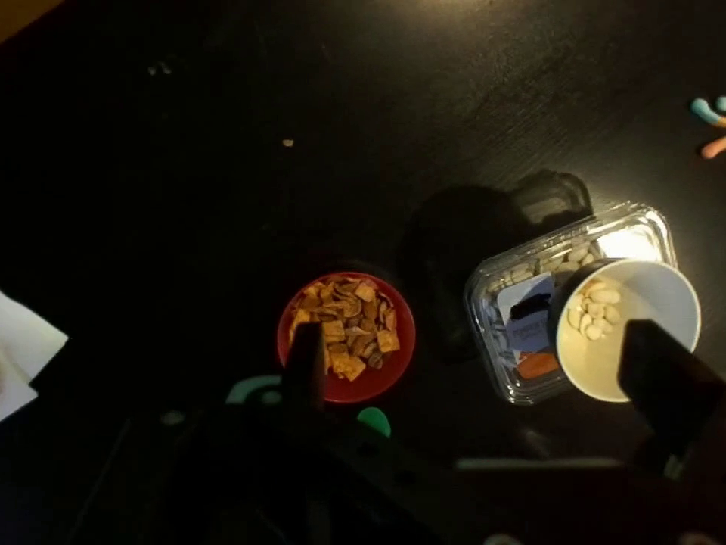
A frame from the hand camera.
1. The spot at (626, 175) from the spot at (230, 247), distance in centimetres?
My estimate is 37.2 cm.
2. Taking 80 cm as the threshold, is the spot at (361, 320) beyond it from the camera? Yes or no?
no
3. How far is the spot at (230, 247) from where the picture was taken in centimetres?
Estimated at 49.3 cm.
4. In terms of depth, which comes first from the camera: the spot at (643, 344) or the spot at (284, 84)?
Going with the spot at (643, 344).
